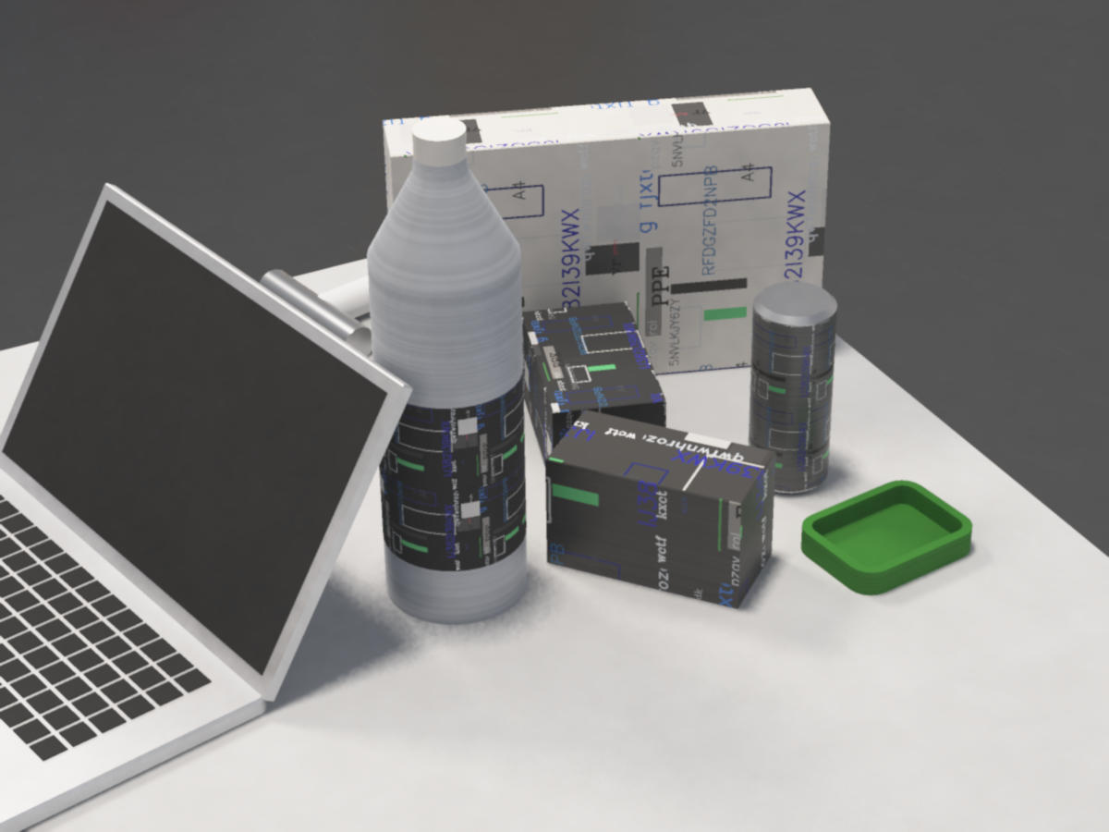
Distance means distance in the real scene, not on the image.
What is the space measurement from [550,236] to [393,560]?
0.939 ft

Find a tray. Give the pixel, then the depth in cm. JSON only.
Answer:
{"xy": [886, 537], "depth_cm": 160.8}

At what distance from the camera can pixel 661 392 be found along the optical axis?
1641 mm

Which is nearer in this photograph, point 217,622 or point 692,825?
point 692,825

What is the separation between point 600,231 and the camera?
5.624 ft

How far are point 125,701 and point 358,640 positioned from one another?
14.8 centimetres

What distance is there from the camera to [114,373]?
1606mm

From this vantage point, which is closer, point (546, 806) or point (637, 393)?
point (546, 806)

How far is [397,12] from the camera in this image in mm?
4052

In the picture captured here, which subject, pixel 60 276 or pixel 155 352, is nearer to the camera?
pixel 155 352

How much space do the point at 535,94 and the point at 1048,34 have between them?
0.821 m

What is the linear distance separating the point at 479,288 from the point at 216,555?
0.783 ft

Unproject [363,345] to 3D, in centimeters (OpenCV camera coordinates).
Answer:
(-13.5, -5.0, 180.1)

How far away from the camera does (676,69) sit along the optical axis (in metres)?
3.856

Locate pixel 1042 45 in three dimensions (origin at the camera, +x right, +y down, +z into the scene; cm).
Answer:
(75.3, -57.1, 391.5)

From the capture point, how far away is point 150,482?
1564 millimetres

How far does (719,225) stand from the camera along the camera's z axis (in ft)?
5.660

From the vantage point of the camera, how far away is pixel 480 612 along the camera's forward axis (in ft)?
5.050
